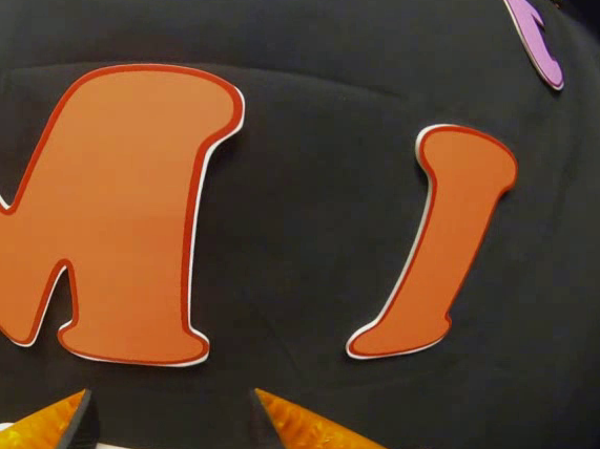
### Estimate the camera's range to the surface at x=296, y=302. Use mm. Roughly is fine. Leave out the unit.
266

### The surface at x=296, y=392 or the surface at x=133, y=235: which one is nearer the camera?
surface at x=133, y=235

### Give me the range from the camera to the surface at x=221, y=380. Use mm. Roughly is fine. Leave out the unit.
274

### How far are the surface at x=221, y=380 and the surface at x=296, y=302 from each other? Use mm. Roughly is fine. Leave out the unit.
108

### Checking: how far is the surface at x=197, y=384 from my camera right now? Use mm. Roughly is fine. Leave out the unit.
268

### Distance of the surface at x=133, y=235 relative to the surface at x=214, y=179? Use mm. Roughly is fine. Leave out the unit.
68

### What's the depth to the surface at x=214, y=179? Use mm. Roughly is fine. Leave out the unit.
216

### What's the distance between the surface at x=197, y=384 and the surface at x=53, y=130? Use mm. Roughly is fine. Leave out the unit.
264

